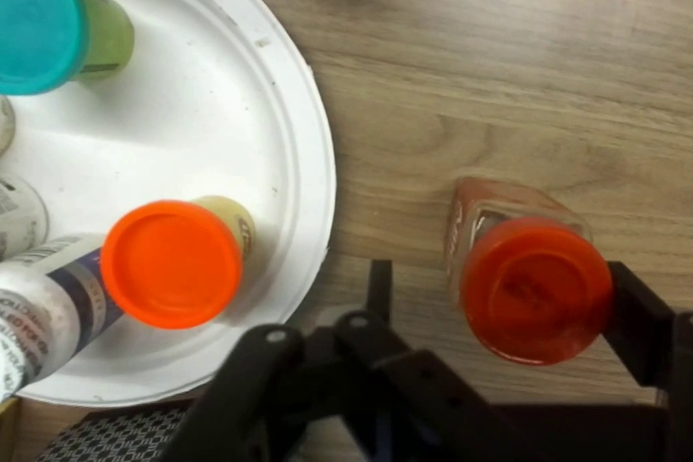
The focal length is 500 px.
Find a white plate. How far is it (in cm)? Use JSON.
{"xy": [203, 124], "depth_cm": 23.2}
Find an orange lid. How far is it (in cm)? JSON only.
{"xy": [536, 277], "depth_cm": 12.8}
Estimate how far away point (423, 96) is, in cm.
23.8
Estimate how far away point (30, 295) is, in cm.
18.0
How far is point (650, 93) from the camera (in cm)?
24.5
